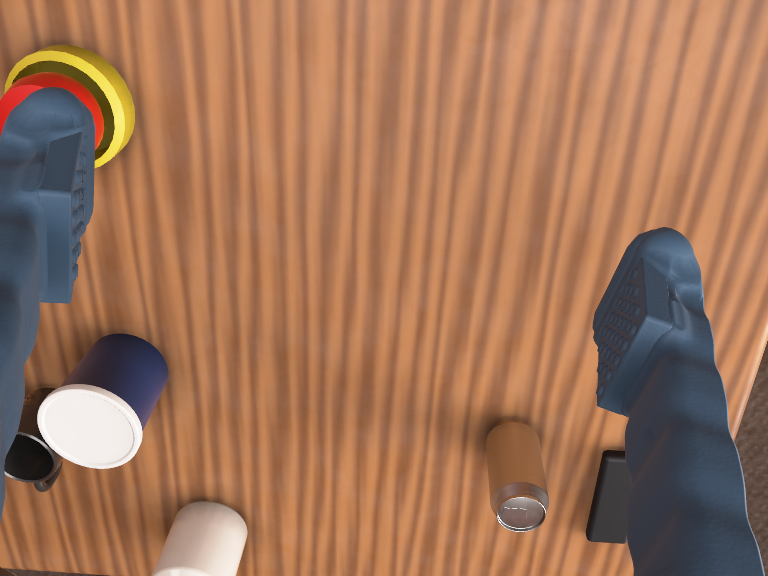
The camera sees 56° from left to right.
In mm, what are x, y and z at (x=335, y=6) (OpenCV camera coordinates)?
(-41, -240, 619)

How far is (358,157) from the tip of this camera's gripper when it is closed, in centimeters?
52.0

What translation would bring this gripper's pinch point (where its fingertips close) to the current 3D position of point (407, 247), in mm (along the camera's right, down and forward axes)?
(28, -24, 552)

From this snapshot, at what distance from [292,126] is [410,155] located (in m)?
0.113

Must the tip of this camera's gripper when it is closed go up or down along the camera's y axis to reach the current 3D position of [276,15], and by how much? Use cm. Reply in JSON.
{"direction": "up", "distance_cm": 21.8}

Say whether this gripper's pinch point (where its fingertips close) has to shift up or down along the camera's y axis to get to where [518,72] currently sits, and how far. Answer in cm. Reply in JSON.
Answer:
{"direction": "up", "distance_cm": 17.2}

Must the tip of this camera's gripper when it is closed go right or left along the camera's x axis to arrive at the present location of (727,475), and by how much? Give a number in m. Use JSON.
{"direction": "right", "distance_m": 0.058}

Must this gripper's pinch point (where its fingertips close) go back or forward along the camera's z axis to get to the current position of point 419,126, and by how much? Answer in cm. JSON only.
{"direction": "forward", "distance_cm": 49.0}

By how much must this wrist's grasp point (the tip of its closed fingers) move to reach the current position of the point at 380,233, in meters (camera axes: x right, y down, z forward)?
(0.001, -0.037, 0.547)

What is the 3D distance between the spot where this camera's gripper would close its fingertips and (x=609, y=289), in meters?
0.062

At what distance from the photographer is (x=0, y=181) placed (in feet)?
0.428

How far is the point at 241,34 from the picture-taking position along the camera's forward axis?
636 mm

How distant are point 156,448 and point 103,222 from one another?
0.994 feet

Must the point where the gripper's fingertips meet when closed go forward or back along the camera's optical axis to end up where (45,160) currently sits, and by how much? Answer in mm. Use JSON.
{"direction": "back", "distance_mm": 38}

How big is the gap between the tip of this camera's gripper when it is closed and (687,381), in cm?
8.2

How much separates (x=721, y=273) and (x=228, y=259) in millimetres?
495

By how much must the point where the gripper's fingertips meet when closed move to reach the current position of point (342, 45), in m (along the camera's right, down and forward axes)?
(-0.032, -0.195, 0.459)

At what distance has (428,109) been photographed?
0.658 metres

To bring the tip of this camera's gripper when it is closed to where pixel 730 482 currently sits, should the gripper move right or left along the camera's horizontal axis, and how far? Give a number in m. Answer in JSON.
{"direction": "right", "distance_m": 0.058}

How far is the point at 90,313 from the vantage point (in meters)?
0.796
